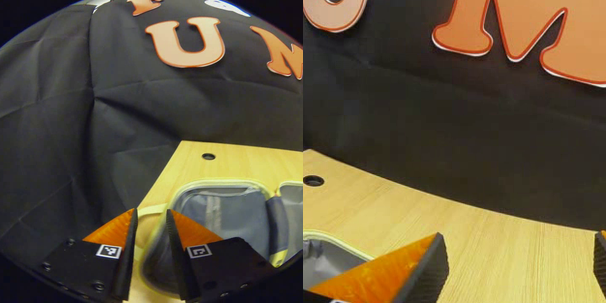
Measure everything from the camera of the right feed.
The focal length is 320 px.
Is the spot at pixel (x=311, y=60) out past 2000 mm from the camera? Nope.
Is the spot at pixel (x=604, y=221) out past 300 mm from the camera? Yep.
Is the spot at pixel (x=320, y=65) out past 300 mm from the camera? Yep.
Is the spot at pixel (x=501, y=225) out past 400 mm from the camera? Yep.
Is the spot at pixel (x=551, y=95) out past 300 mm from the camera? Yep.
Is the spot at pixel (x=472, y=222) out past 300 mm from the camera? Yep.
